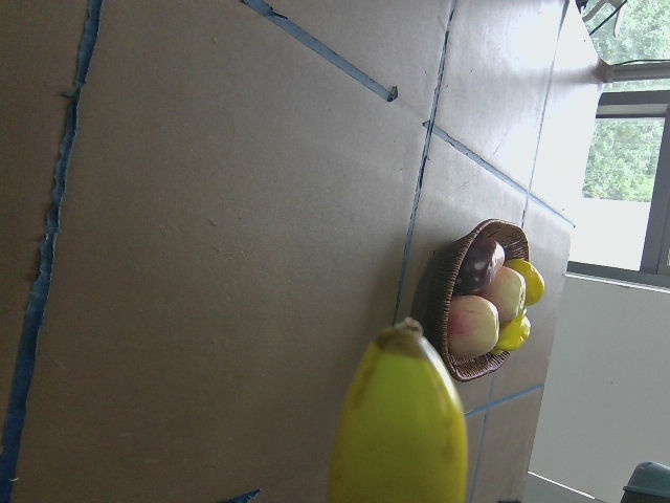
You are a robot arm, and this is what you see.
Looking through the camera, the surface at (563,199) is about 43.2 in away.
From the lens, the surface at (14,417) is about 10.6 in away.
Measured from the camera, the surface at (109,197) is 11.5 in away.
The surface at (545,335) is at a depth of 45.3 in.
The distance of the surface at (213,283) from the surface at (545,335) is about 39.3 in.
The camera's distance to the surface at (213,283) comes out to 14.3 in.
